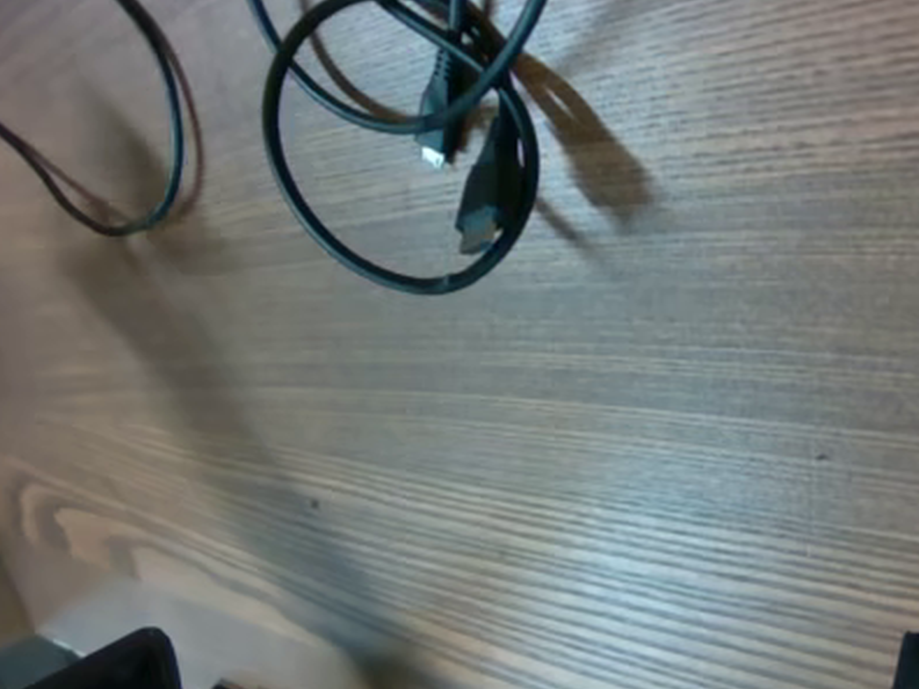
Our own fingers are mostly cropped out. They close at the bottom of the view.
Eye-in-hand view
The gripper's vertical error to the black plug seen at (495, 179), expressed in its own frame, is 3.4 centimeters up.
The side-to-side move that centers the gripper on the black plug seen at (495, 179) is 1.8 centimeters left.
